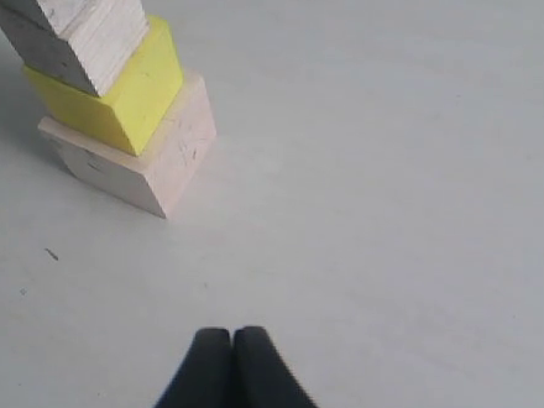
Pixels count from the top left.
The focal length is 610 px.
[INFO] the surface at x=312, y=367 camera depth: 0.392 meters.
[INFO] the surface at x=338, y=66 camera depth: 0.480 meters.
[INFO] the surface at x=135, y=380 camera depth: 0.393 meters.
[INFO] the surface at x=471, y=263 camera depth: 0.414 meters.
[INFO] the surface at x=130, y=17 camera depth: 0.308 meters.
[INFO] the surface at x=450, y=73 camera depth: 0.473 meters.
